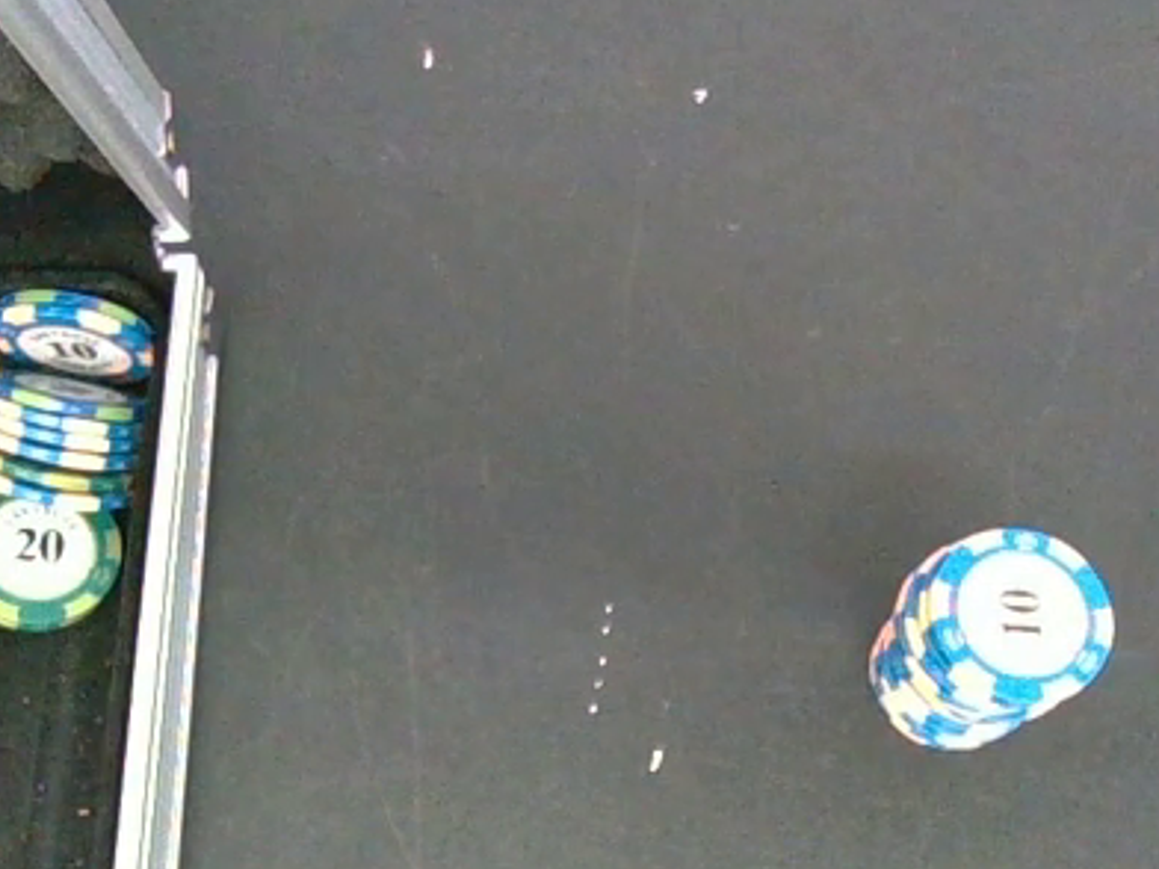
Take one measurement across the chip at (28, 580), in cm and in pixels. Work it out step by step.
Real span ≈ 3.1 cm
Opposite edges: (20, 627), (43, 502)
Apparent span = √((43 - 20)² + (627 - 502)²) = 127 px
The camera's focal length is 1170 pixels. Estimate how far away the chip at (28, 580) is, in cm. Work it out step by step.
Distance from the camera = focal length × real span / apparent span = 1170 × 3.1 / 127 = 28.6 cm
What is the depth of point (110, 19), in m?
0.253
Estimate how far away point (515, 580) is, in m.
0.307
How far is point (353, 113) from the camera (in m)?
0.354
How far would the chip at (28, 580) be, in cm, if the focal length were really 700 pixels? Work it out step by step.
Distance from the camera = focal length × real span / apparent span = 700 × 3.1 / 127 = 17.1 cm
